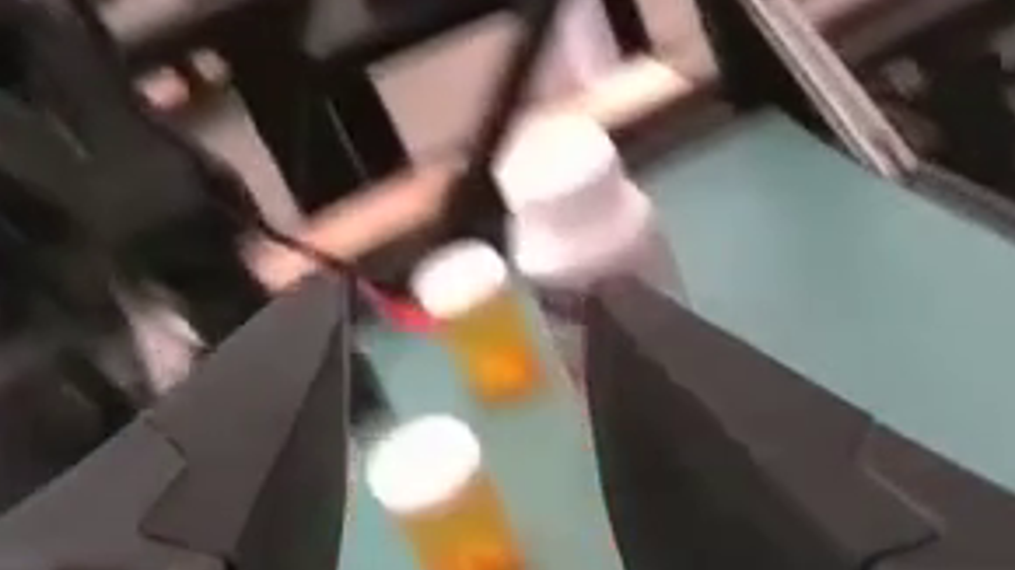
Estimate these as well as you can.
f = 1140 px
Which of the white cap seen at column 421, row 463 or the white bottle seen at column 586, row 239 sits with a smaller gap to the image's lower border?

the white cap

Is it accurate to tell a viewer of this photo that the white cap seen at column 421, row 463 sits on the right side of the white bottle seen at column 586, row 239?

no

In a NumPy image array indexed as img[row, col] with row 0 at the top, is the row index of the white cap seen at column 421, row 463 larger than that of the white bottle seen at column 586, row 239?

yes

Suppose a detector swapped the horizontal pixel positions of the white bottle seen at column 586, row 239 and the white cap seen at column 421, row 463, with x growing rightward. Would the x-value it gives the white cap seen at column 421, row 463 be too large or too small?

too large

